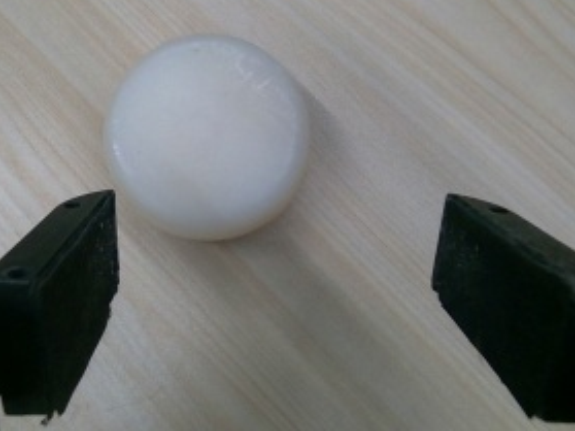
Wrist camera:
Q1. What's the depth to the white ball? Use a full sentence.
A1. In camera coordinates, the white ball has a depth of 5.4 inches.

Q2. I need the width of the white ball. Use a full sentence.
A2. A gripper closing on the white ball needs an opening of about 2.4 inches.

